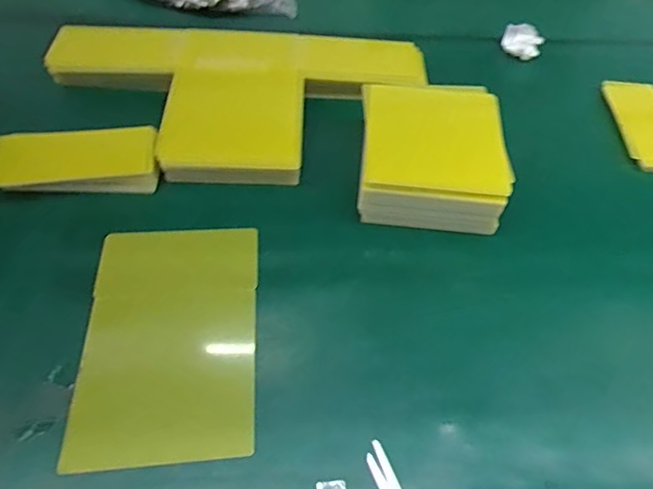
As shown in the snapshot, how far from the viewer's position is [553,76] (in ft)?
2.252

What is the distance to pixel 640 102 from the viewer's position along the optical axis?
0.611 metres

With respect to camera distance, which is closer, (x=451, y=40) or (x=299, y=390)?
(x=299, y=390)

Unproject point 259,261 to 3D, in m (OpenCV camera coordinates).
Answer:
(-0.061, 0.016, 0.483)

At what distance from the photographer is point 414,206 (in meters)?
0.494

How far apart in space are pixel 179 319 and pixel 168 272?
0.042m

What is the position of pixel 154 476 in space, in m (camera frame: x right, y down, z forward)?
(-0.120, 0.163, 0.371)

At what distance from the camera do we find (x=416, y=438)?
1.284 ft

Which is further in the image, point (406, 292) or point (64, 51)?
point (64, 51)

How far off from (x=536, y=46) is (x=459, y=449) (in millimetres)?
546

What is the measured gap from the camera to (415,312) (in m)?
0.457

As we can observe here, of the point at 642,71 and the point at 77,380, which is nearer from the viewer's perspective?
the point at 77,380

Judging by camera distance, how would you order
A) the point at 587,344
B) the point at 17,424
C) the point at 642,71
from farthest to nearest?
1. the point at 642,71
2. the point at 587,344
3. the point at 17,424

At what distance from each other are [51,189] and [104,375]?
0.635ft

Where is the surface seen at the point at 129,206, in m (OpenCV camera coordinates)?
(-0.189, -0.036, 0.513)

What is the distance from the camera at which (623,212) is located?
1.749 feet

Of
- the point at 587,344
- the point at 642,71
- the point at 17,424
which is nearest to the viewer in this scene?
the point at 17,424

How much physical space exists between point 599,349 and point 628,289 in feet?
0.257

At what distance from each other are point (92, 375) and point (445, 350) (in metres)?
0.282

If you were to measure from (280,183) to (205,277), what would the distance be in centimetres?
15.8

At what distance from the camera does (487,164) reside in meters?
0.528

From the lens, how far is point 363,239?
509 millimetres

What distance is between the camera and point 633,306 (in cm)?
45.9
